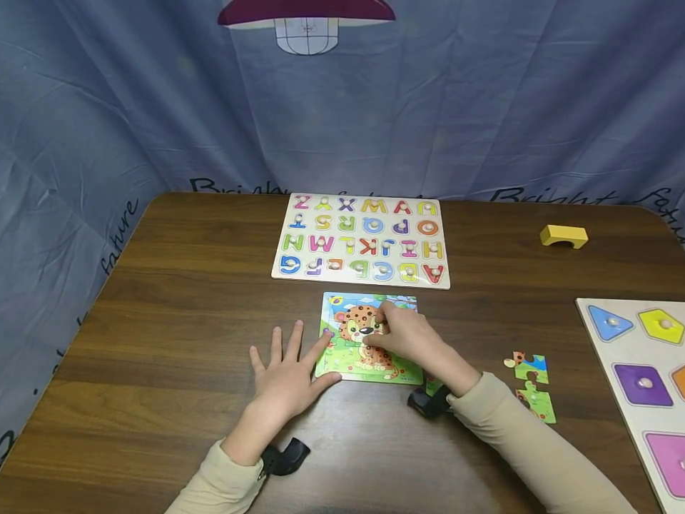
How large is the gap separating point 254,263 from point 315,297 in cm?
13.4

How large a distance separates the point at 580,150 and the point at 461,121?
0.760 feet

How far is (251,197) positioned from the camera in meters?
0.684

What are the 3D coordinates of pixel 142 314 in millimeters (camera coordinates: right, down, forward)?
(-321, 102, 524)

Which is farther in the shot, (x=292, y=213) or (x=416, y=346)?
(x=292, y=213)

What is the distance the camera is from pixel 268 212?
657 millimetres

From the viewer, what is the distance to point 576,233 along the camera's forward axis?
0.604 meters

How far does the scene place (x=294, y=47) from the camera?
422 millimetres

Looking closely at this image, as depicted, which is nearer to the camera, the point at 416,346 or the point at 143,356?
the point at 416,346

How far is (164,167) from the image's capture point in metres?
0.629

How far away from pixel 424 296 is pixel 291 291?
219 mm

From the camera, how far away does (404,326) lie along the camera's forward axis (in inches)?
16.96

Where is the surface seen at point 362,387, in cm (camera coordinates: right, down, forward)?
(2.6, 19.8, 46.0)

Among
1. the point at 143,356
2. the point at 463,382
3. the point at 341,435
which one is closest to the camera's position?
the point at 463,382

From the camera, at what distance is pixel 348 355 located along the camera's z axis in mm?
489

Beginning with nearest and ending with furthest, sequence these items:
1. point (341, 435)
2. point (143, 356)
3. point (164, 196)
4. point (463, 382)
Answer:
point (463, 382) → point (341, 435) → point (143, 356) → point (164, 196)

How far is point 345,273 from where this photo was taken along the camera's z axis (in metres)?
0.570

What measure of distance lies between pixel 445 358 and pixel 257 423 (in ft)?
0.740

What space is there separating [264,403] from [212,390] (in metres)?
0.130

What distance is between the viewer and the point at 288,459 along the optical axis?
0.381 m

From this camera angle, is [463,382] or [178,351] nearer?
[463,382]

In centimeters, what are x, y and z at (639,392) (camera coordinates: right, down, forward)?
(39.0, 19.7, 45.9)

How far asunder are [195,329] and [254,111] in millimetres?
379
